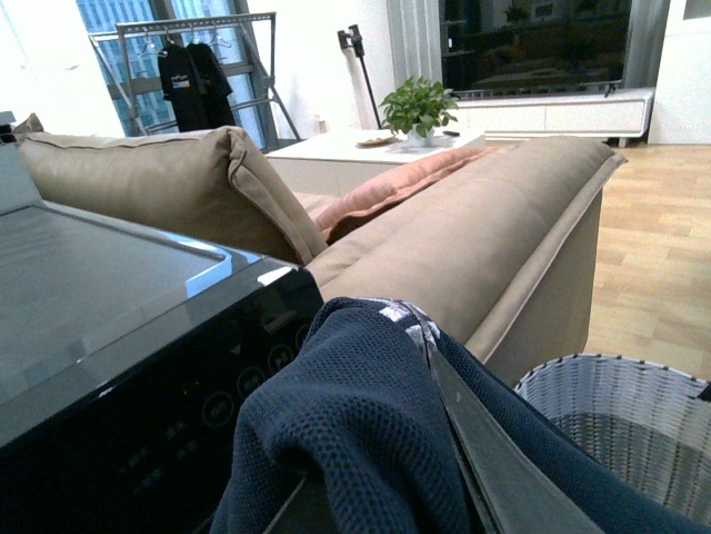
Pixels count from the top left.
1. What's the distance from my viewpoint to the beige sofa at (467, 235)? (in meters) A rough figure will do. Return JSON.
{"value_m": 0.63}
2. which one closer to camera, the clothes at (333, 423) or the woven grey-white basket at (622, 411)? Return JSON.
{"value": "clothes"}
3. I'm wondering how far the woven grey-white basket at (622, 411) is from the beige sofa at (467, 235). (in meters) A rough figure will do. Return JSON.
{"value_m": 0.43}
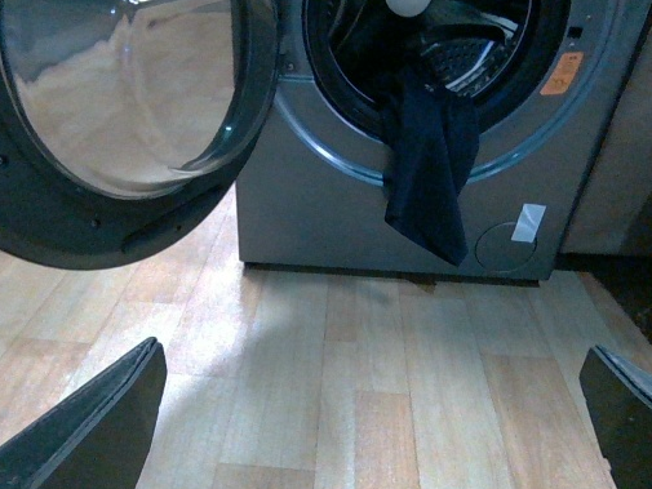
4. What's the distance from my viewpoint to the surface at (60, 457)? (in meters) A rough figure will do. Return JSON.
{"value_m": 0.07}
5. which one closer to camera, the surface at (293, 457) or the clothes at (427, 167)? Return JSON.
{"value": "surface at (293, 457)"}
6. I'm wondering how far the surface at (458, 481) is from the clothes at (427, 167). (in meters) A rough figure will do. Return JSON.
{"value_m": 0.48}
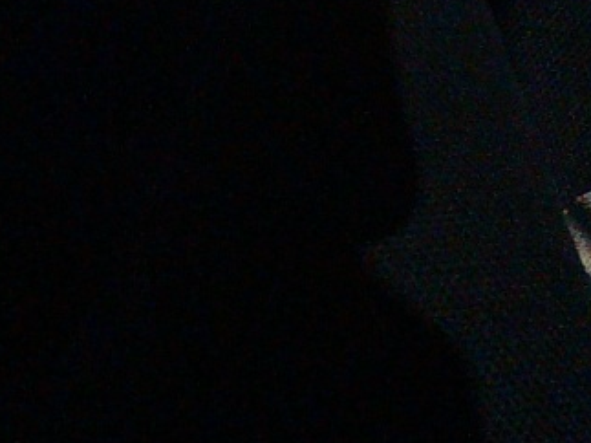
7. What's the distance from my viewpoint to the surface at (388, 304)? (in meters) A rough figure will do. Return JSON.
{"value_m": 0.07}
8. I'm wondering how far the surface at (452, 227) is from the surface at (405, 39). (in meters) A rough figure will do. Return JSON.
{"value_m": 0.02}
